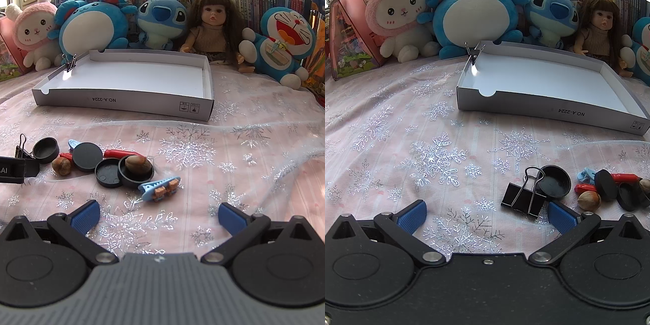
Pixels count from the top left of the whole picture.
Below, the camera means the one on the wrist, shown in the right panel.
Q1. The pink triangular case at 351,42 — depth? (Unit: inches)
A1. I'd estimate 12.2 in.

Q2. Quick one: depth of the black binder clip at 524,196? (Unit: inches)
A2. 5.8 in or so.

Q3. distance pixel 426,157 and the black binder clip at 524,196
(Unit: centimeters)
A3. I get 10.4 cm.

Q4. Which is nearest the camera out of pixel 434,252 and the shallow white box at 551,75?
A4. That would be pixel 434,252.

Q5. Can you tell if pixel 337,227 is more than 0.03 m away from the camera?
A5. Yes.

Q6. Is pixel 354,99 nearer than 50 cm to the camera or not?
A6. Yes.

